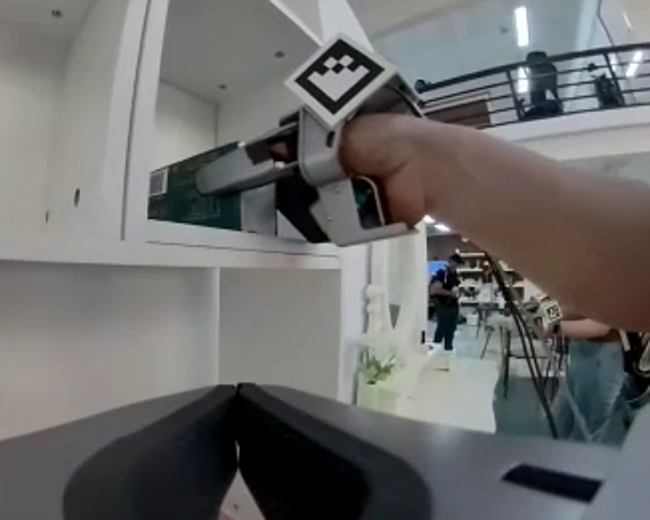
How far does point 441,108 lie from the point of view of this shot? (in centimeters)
Its depth is about 429.1 cm.
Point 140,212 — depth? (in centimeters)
That's 16.3 cm.
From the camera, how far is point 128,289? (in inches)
It's 14.9 in away.
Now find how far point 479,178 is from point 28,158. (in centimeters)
Roughly 47.0 cm in a straight line.
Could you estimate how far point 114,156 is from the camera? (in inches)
It's about 5.7 in away.
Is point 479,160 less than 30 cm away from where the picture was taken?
Yes
